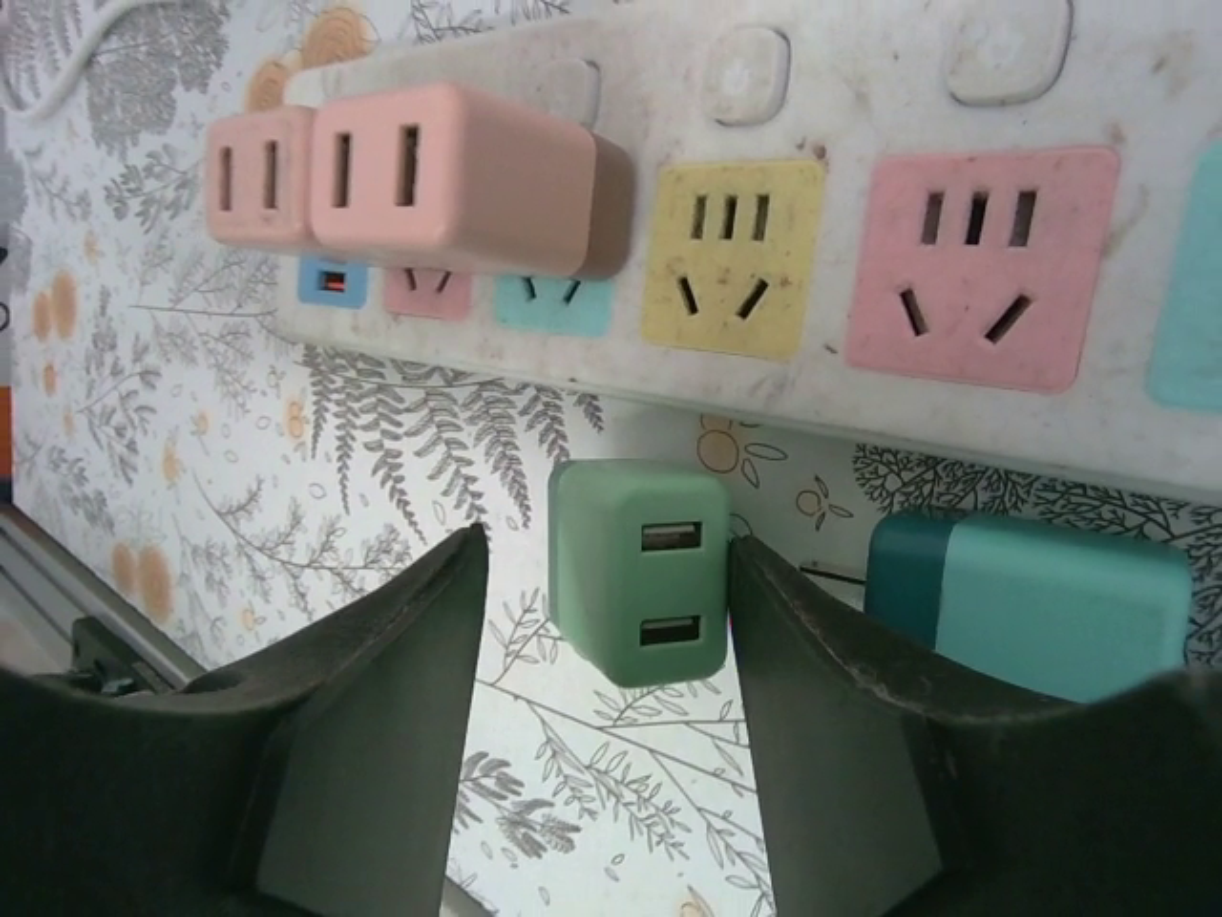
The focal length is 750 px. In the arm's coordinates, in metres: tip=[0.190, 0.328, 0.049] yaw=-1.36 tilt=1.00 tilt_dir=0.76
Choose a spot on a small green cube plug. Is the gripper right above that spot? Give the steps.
Small green cube plug: pixel (638, 570)
Going straight down, the gripper lands at: (606, 552)
Gap right in the picture ≈ 0.011 m
Gap up in the picture ≈ -0.001 m
Picture right, in the arm's axes = (cos(yaw), sin(yaw)) = (cos(-1.36), sin(-1.36)) = (0.209, -0.978)
Picture up, in the arm's axes = (-sin(yaw), cos(yaw)) = (0.978, 0.209)
Move = gap right · picture right + gap up · picture up = 0.011 · (0.209, -0.978) + (-0.001) · (0.978, 0.209) = (0.001, -0.011) m
Goal = tip + move = (0.190, 0.328) + (0.001, -0.011) = (0.191, 0.317) m
Distance to move = √(0.001² + (-0.011)²) = 0.011 m
Lined up (within 0.02 m)? 0.011 < 0.02, so yes
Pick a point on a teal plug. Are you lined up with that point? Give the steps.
Teal plug: pixel (1032, 604)
Going straight down, the gripper lands at: (606, 552)
Gap right in the picture ≈ 0.074 m
Gap up in the picture ≈ 0.000 m
Picture right, in the arm's axes = (cos(yaw), sin(yaw)) = (cos(-1.36), sin(-1.36)) = (0.209, -0.978)
Picture up, in the arm's axes = (-sin(yaw), cos(yaw)) = (0.978, 0.209)
Move = gap right · picture right + gap up · picture up = 0.074 · (0.209, -0.978) + 0.000 · (0.978, 0.209) = (0.015, -0.072) m
Goal = tip + move = (0.190, 0.328) + (0.015, -0.072) = (0.205, 0.256) m
Distance to move = √(0.015² + (-0.072)²) = 0.074 m
Lined up (within 0.02 m)? 0.074 ≥ 0.02, so no
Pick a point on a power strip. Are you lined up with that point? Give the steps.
Power strip: pixel (898, 77)
Going straight down, the gripper lands at: (606, 552)
Gap right in the picture ≈ 0.053 m
Gap up in the picture ≈ 0.080 m
Picture right, in the arm's axes = (cos(yaw), sin(yaw)) = (cos(-1.36), sin(-1.36)) = (0.209, -0.978)
Picture up, in the arm's axes = (-sin(yaw), cos(yaw)) = (0.978, 0.209)
Move = gap right · picture right + gap up · picture up = 0.053 · (0.209, -0.978) + 0.080 · (0.978, 0.209) = (0.089, -0.035) m
Goal = tip + move = (0.190, 0.328) + (0.089, -0.035) = (0.279, 0.293) m
Distance to move = √(0.089² + (-0.035)²) = 0.096 m
Lined up (within 0.02 m)? 0.096 ≥ 0.02, so no
